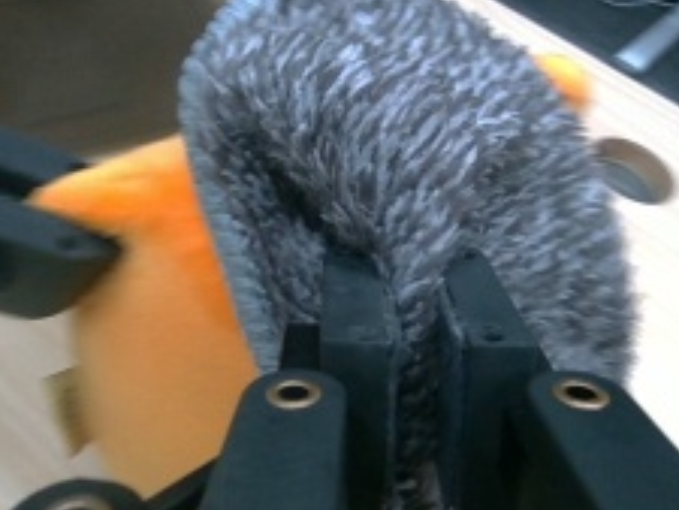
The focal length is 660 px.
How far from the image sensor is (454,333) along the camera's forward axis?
0.079 meters

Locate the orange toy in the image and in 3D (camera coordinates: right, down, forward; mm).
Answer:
(158, 324), at (-33, 13, 119)

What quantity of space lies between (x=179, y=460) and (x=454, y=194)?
0.222ft

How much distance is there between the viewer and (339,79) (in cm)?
9.2

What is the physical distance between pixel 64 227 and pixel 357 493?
6.8 centimetres

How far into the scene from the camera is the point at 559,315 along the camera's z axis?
0.106 metres

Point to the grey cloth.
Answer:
[399,125]

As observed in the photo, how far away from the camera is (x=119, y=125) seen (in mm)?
279

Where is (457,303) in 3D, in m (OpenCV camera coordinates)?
(0.015, 0.006, 0.084)

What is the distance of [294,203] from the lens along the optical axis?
9.5cm

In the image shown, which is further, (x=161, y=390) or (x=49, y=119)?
(x=49, y=119)

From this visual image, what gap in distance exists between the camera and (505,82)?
0.338ft

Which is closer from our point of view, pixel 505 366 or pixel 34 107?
pixel 505 366

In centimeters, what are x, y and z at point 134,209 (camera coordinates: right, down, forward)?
(-3.6, -0.8, 11.6)

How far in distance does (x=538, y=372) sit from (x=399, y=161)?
34 mm

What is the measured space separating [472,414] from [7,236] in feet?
0.252

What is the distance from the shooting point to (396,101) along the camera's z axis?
0.093 metres

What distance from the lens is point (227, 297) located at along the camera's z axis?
94 millimetres
